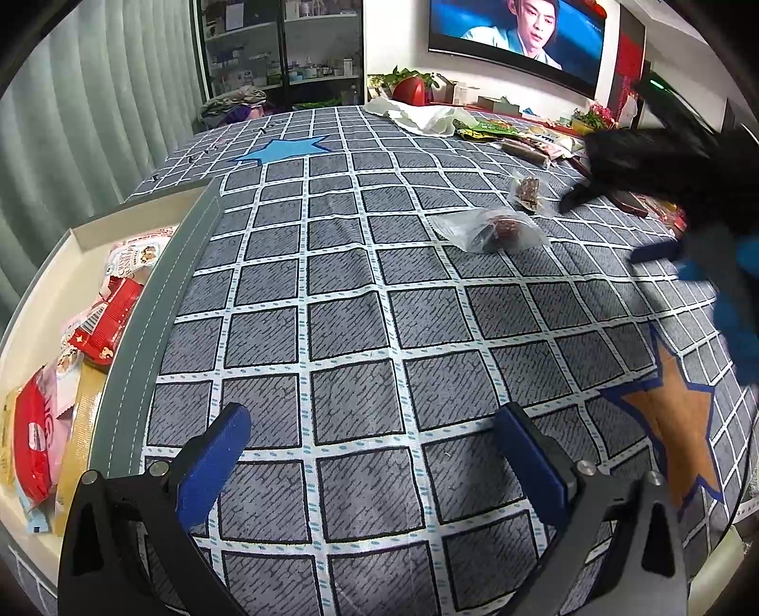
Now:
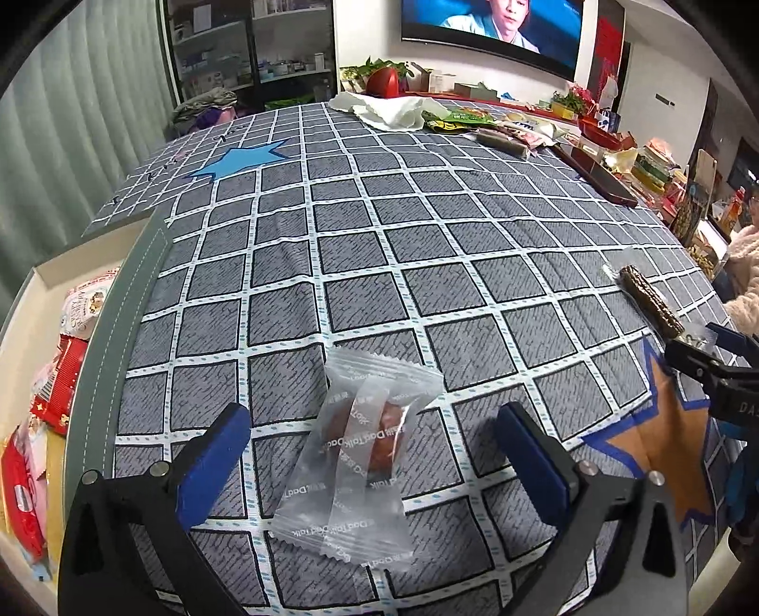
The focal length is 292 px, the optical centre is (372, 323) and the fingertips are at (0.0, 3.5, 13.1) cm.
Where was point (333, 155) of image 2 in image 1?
[375, 151]
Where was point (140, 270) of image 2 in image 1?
[196, 231]
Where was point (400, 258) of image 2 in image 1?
[440, 237]
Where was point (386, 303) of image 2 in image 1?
[431, 268]
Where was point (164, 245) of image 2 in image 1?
[217, 212]
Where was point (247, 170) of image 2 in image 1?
[294, 158]
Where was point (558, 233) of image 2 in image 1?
[574, 229]
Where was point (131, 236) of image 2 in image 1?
[185, 202]
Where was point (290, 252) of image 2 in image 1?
[344, 226]
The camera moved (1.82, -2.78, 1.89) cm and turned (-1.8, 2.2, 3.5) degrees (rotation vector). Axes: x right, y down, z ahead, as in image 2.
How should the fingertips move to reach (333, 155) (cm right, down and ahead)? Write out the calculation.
In image 1: (375, 151)
Lens distortion: too large to triangulate
Depth by eye ≈ 23.6 cm
Right of the camera ≈ -3.6 cm
Down from the camera ≈ -15.5 cm
From the fingertips = (right, down, depth) - fingertips = (-3.6, -15.5, 23.6) - (0.0, 3.5, 13.1) = (-3.6, -19.0, 10.5) cm
Would the fingertips close on that exact spot? no
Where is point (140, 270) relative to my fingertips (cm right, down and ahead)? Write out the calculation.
In image 1: (196, 231)
Lens distortion: too large to triangulate
Depth by eye ≈ 13.8 cm
Right of the camera ≈ -14.6 cm
Down from the camera ≈ -3.3 cm
From the fingertips = (right, down, depth) - fingertips = (-14.6, -3.3, 13.8) - (0.0, 3.5, 13.1) = (-14.6, -6.8, 0.7) cm
Would the fingertips close on that exact spot? no
